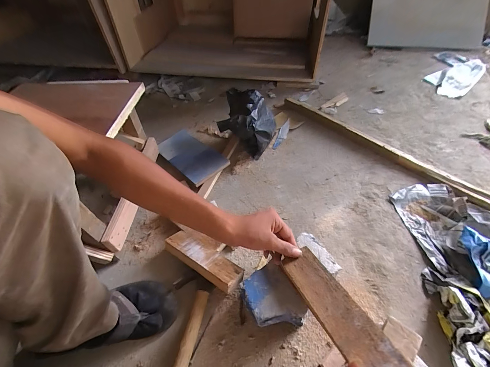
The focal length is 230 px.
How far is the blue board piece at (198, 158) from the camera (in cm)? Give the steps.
Edge pixels: (171, 136), (214, 175)
True span ≈ 20.0 cm
Span in pixels = √((214 − 171)² + (175 − 136)²) = 58 px
Distance from the camera = focal length × true span / span in pixels = 230 × 20.0 / 58 = 79.3 cm
